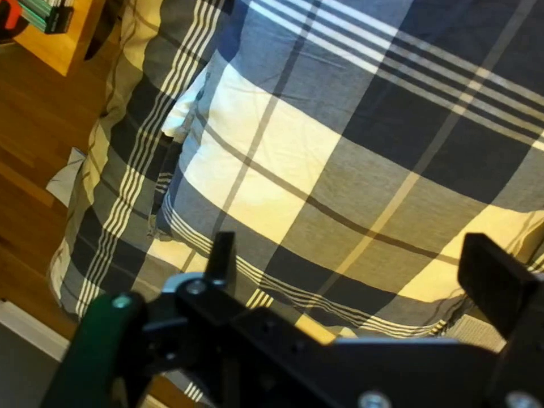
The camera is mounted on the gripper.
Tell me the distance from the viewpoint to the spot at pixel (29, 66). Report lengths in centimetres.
145.6

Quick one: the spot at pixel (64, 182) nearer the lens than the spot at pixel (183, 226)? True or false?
false

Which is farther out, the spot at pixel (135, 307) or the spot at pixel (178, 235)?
spot at pixel (178, 235)

